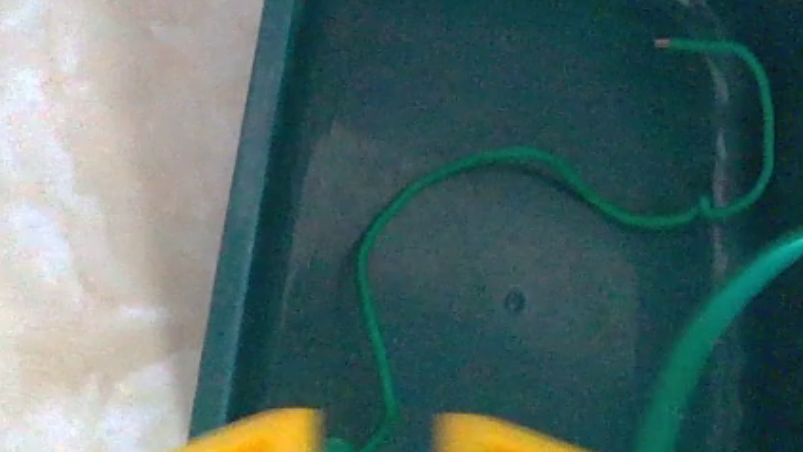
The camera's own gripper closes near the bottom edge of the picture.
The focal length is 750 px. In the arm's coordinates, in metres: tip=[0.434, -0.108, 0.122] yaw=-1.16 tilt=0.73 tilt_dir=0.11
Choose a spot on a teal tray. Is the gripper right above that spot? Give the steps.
Teal tray: at (262, 152)
Where the gripper would land: (272, 403)
Offset right in the image ≈ -0.012 m
Offset up in the image ≈ 0.049 m
Image right, in the arm's axes = (cos(yaw), sin(yaw)) = (cos(-1.16), sin(-1.16)) = (0.399, -0.917)
Image up, in the arm's axes = (-sin(yaw), cos(yaw)) = (0.917, 0.399)
Move = offset right × image right + offset up × image up = -0.012 × (0.399, -0.917) + 0.049 × (0.917, 0.399) = (0.040, 0.031) m
Target = tip + move = (0.434, -0.108) + (0.040, 0.031) = (0.474, -0.077) m
Length of the move = √(0.040² + 0.031²) = 0.051 m
Lined up (within 0.02 m)? 0.051 ≥ 0.02, so no
